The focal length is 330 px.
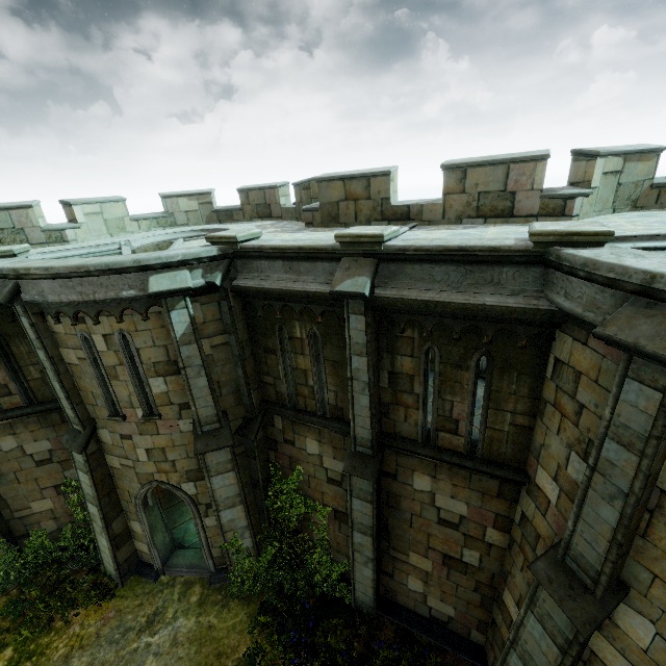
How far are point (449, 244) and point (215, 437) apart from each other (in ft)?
24.7

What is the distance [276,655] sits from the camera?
897cm

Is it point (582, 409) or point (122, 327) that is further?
point (122, 327)

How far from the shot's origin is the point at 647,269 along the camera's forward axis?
3.49 meters

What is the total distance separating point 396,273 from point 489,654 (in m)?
9.78

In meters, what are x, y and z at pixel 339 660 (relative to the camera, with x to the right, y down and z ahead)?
(0.17, 8.38, 8.53)

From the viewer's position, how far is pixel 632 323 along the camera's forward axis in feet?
11.8

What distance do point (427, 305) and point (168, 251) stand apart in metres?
5.84

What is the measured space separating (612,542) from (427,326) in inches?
158

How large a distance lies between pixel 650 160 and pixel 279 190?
11762 mm

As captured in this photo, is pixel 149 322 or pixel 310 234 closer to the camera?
pixel 149 322

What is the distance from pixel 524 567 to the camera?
679 cm

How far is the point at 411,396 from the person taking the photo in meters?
7.30

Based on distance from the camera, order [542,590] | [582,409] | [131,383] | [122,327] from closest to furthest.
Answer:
[582,409], [542,590], [122,327], [131,383]

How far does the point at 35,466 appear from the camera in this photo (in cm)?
1102

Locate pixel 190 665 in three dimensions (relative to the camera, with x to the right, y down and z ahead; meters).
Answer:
(-3.81, 8.92, 8.94)

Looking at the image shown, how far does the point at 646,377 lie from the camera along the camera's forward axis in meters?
3.72

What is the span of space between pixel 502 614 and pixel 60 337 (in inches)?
495

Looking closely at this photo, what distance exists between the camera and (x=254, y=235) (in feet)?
25.8

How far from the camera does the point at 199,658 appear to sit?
9.07 meters

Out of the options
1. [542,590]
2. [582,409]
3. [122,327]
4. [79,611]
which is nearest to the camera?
[582,409]

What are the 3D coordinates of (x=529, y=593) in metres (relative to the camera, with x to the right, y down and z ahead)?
(3.43, 4.56, 5.82)
